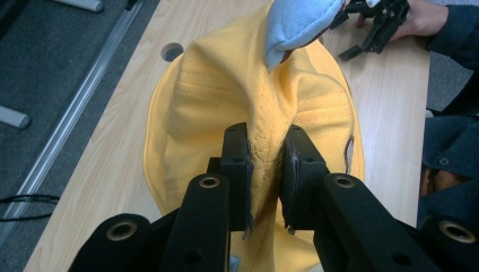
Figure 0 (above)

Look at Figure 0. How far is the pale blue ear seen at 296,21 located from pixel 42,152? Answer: 143.2 cm
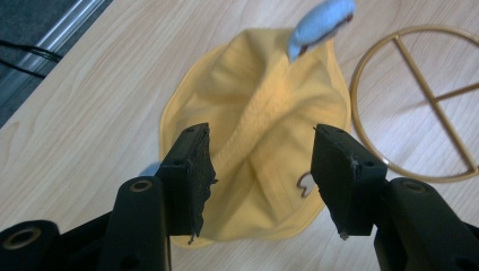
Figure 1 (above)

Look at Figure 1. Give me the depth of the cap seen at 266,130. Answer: 15.4 cm
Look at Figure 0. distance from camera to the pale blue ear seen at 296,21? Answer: 8.1 cm
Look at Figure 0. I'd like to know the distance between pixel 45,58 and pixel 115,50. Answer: 39.7 cm
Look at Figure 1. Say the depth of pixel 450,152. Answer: 23.6 cm
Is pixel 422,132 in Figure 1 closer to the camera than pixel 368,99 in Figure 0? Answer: yes
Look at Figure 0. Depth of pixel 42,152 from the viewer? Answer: 114.8 cm
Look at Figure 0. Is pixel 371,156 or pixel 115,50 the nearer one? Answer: pixel 371,156
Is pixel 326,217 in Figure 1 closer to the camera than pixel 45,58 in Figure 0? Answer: yes
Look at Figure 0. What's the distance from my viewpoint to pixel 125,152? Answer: 46.7 cm
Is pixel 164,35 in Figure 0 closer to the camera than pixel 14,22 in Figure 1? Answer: yes
